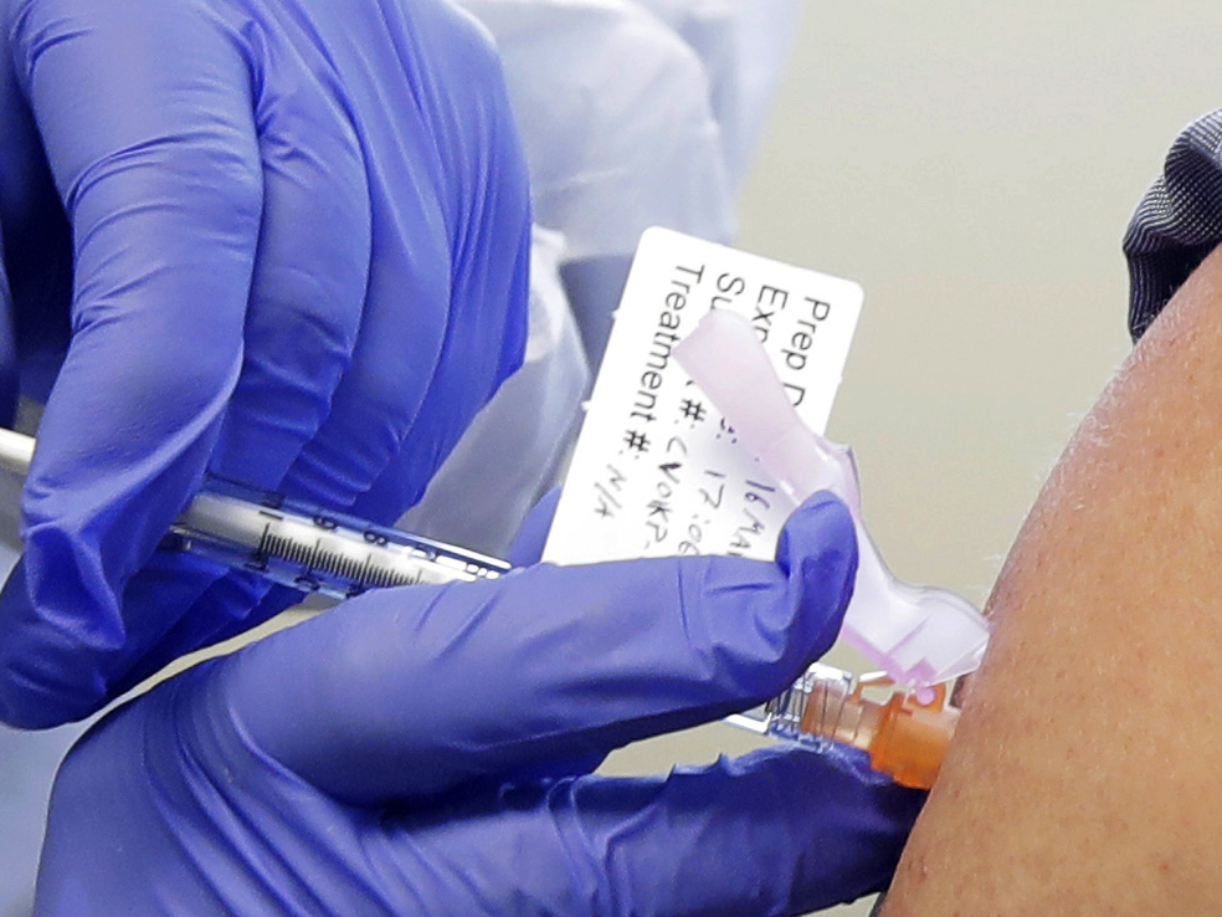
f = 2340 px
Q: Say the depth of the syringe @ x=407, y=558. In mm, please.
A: 295 millimeters.
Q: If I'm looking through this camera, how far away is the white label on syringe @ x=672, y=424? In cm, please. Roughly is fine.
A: 27 centimeters.
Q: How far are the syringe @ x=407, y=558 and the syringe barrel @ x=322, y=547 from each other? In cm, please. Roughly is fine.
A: 1 centimeter.
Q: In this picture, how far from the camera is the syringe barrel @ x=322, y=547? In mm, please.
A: 292 millimeters.
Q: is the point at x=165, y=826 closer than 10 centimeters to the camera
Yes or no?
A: No.
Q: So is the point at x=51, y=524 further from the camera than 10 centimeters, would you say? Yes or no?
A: Yes.
